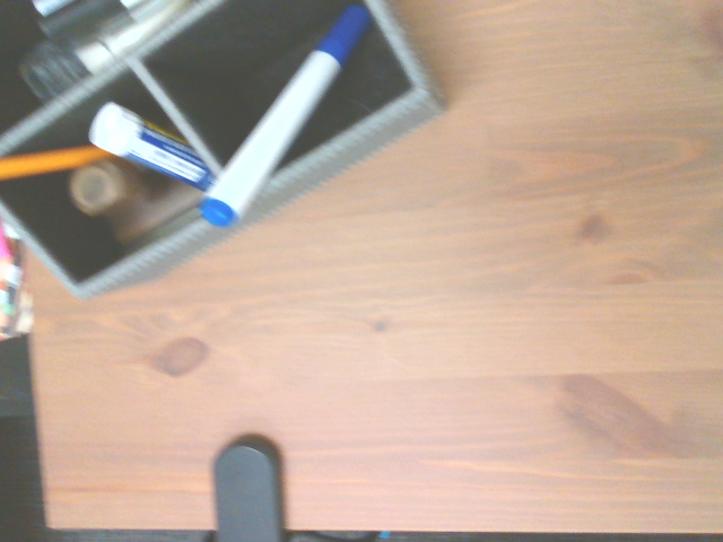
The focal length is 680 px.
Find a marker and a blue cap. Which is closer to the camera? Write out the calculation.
Marker: pixel (264, 147), depth ≈ 26.4 cm
Blue cap: pixel (340, 42), depth ≈ 29.6 cm
Depths: 26.4 < 29.6
Closer to the camera: marker
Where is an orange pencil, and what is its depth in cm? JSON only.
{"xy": [69, 158], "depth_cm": 28.0}
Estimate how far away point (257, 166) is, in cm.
26.0
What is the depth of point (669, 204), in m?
0.323
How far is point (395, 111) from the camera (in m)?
0.262
